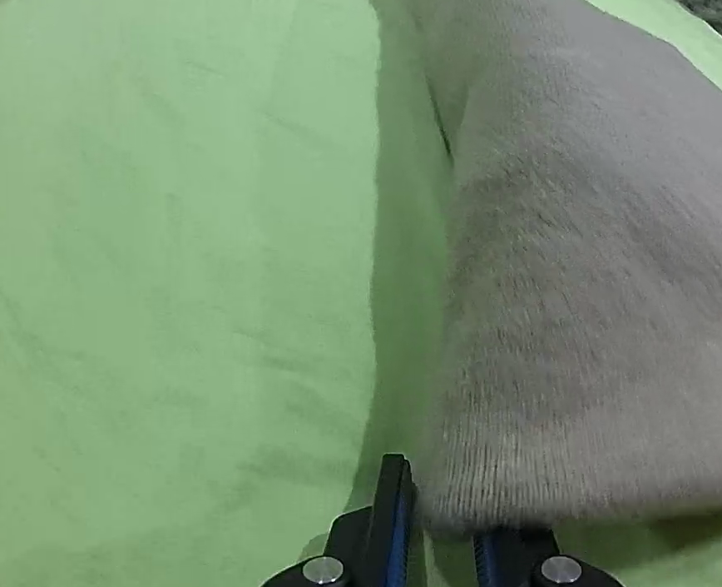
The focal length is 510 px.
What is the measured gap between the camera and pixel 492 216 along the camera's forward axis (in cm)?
11.6

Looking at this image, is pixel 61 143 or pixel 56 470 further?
pixel 61 143

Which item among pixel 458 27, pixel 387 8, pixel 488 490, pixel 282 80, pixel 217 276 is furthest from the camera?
pixel 387 8

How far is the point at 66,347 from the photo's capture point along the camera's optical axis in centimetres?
11.5

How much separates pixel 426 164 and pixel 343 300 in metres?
0.07

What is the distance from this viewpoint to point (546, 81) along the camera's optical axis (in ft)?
0.43

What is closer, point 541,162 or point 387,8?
point 541,162

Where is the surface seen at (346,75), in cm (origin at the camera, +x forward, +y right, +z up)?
(20.9, -0.9, 9.4)

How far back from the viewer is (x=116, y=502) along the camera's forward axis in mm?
99

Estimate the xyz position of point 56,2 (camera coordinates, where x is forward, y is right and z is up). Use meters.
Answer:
(0.195, -0.159, 0.147)

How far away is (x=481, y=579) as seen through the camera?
0.264 feet

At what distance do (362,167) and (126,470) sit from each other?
124 millimetres

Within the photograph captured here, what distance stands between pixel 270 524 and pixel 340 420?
3.2 centimetres

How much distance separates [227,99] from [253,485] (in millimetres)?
139

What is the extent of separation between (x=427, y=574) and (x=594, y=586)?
0.176ft

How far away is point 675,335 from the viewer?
4.53 inches

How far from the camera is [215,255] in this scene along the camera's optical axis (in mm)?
142

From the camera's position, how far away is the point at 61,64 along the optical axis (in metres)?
0.17

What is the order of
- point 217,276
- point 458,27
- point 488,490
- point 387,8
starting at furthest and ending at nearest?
point 387,8 → point 458,27 → point 217,276 → point 488,490

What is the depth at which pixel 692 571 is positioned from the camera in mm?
120

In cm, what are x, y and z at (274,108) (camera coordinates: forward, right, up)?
(18.5, -3.4, 7.0)

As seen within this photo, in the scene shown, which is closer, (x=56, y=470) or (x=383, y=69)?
(x=56, y=470)

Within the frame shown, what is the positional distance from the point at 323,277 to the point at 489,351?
61mm
